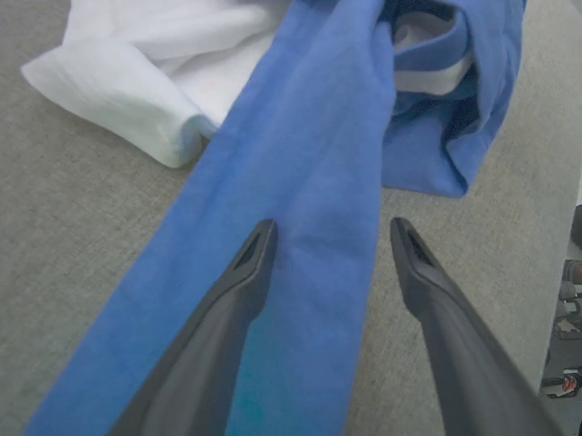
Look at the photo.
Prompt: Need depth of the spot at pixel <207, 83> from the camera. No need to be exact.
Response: 0.15 metres

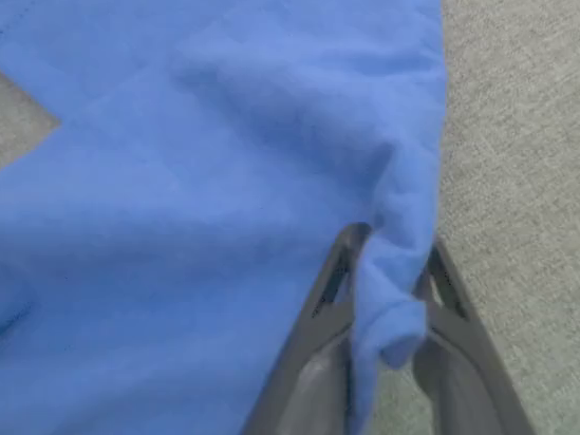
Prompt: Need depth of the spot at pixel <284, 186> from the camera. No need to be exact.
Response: 0.14 metres

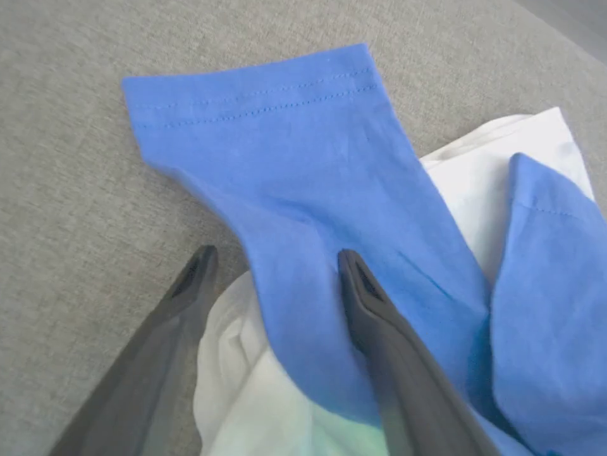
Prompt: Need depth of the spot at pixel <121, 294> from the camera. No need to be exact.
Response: 0.10 metres

